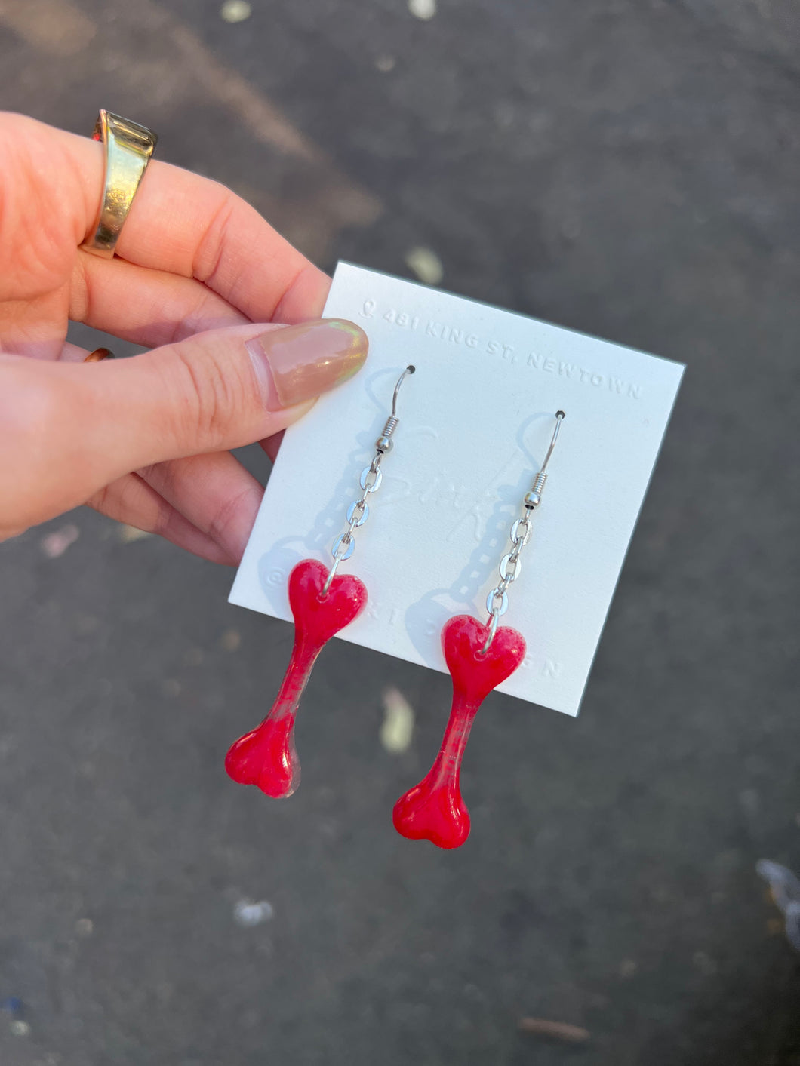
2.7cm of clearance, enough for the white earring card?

no

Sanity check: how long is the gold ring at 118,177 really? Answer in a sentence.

It measures roughly 2.3cm.

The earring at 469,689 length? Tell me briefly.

close to 7.0cm

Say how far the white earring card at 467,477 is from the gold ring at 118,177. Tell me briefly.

~7.6cm

